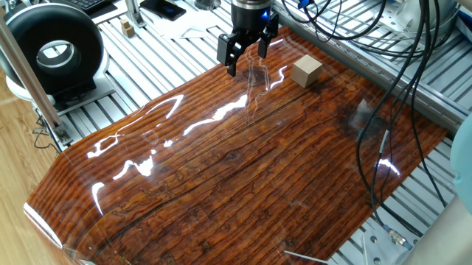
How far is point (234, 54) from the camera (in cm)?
67.9
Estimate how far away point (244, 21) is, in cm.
62.4
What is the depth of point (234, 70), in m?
0.710
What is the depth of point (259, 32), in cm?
67.3
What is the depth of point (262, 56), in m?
0.763
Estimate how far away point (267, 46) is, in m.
0.736
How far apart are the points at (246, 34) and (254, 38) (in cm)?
2.9
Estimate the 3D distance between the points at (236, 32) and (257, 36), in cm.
5.7
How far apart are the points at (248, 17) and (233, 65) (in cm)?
11.2
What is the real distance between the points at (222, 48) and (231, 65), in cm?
5.4
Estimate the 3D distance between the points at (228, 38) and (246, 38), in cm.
4.5
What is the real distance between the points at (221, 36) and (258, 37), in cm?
9.0
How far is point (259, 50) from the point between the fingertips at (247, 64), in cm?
4.5
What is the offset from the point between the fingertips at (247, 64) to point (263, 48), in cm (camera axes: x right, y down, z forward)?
3.5, -3.3, -0.2
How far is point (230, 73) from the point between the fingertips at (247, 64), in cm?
5.6
